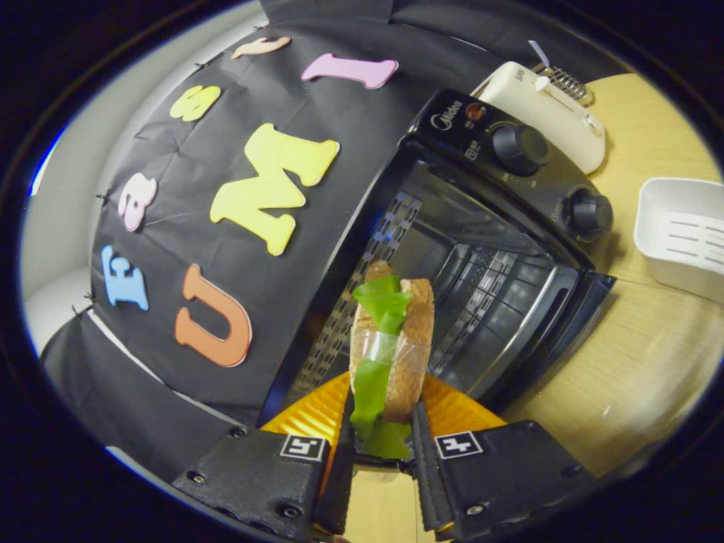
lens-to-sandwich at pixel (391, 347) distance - 10.2 cm
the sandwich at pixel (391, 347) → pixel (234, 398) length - 88.8 cm
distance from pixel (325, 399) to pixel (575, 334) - 17.2 cm
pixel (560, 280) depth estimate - 14.0 cm
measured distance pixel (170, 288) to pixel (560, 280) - 93.6 cm
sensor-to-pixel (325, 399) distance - 10.2 cm
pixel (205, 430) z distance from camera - 54.3 cm
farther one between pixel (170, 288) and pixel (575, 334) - pixel (170, 288)
